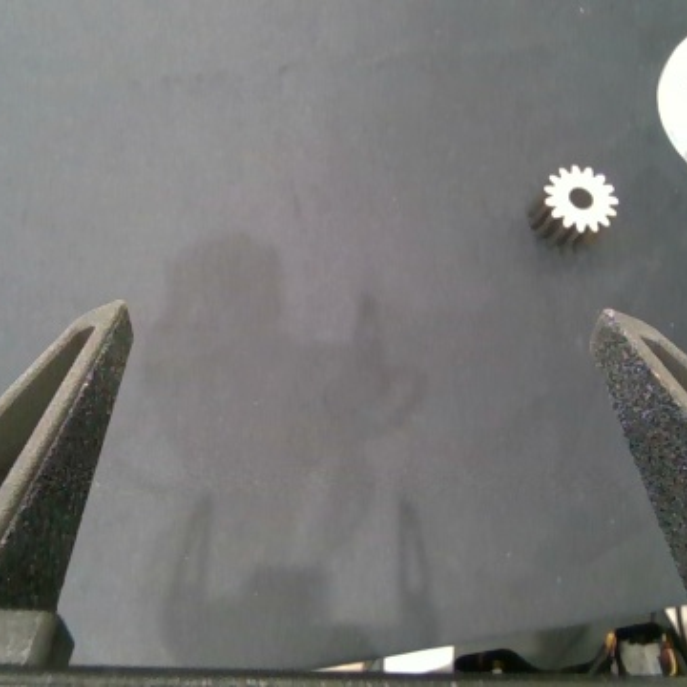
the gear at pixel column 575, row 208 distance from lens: 35 centimeters
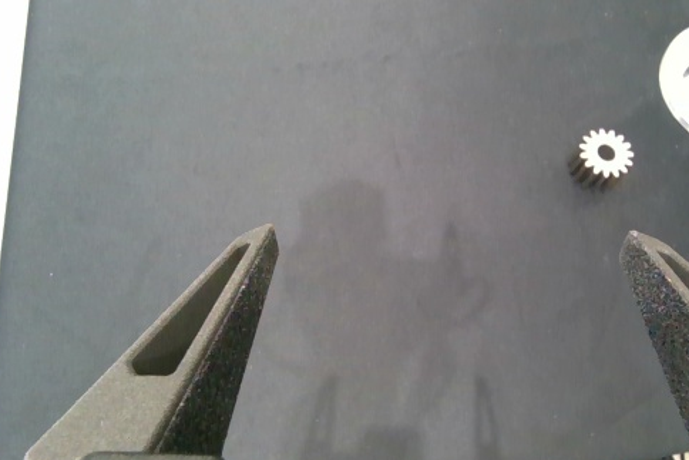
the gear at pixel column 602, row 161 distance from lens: 36 centimeters
